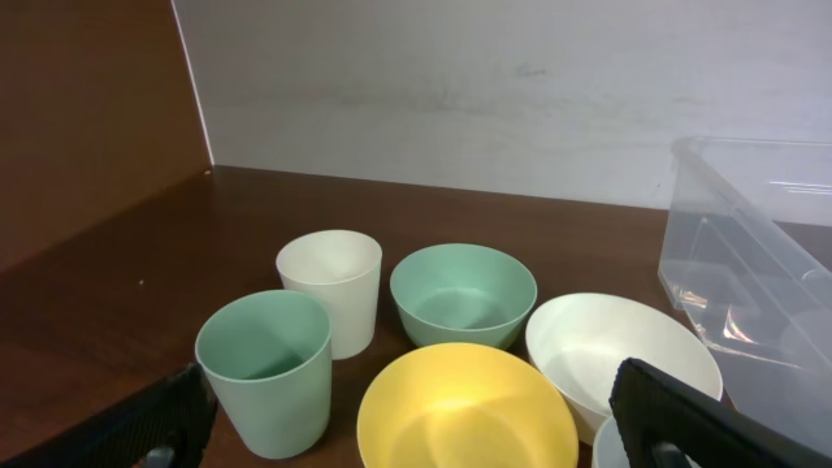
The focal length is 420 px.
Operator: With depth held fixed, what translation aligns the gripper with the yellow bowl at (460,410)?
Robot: 30 mm right, then 161 mm down
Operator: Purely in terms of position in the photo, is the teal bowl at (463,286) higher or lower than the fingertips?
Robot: higher
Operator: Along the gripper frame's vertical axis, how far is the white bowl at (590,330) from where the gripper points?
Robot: 147 mm down
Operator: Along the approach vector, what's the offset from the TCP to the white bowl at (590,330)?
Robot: approx. 202 mm
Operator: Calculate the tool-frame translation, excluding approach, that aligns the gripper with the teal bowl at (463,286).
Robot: 44 mm right, then 152 mm down
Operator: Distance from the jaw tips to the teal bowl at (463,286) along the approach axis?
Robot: approx. 275 mm
